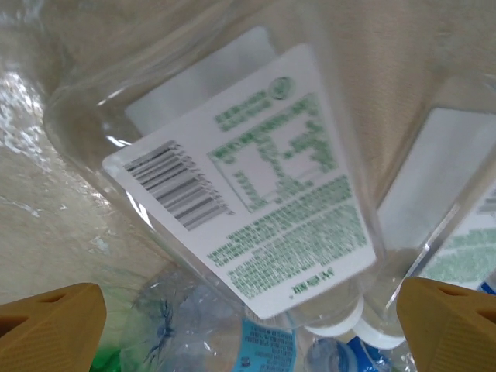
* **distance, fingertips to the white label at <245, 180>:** 4 cm.
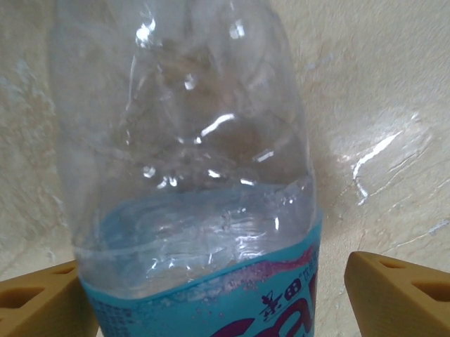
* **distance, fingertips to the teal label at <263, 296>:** 3 cm.
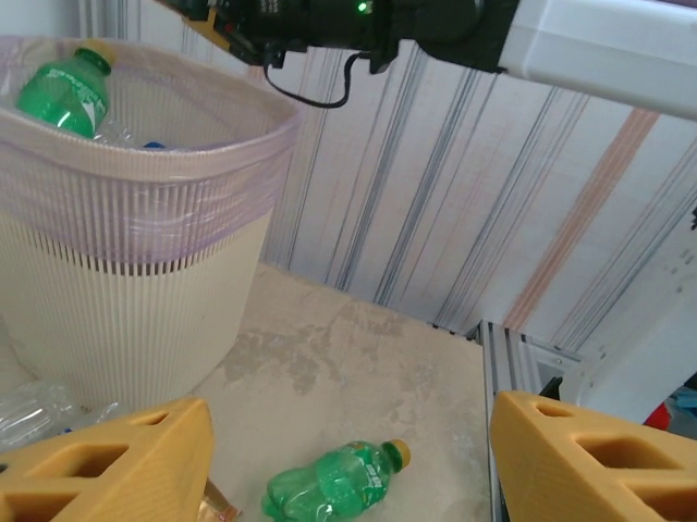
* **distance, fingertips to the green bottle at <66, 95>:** 41 cm.
